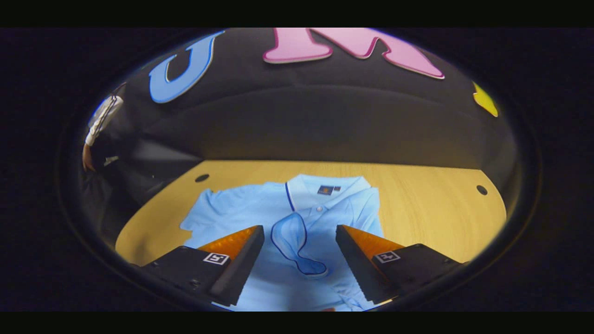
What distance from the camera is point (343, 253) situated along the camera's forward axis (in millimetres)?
113

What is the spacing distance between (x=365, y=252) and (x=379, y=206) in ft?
0.60

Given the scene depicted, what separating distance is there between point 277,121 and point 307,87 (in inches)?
4.76

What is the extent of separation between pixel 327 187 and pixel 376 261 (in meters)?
0.22

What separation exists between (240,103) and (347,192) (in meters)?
0.32

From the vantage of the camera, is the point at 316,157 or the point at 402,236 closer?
the point at 402,236

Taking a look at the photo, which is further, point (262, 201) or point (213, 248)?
point (262, 201)

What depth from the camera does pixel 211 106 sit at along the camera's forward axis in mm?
263

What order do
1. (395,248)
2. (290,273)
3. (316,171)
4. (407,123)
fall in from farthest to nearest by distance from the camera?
1. (316,171)
2. (407,123)
3. (290,273)
4. (395,248)

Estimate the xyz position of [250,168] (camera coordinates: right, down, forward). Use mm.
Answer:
(-143, -33, 411)

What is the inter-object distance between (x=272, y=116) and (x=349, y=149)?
21.4 cm

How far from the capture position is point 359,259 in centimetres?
7.8

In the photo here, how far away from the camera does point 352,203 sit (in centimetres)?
22.9

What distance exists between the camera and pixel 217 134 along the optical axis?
363 millimetres

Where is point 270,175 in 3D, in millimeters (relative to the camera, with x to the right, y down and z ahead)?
(-71, -8, 368)

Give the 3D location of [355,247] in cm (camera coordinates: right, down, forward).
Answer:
(4.7, 6.4, 9.2)

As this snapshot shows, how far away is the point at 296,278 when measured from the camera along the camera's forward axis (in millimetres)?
124

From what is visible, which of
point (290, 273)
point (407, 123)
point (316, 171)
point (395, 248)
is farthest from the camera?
point (316, 171)

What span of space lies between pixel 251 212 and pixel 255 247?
138 mm

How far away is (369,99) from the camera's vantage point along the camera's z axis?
0.682ft

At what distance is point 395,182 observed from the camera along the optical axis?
281mm

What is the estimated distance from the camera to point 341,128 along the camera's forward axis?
29.1 centimetres

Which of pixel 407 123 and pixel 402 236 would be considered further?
pixel 407 123
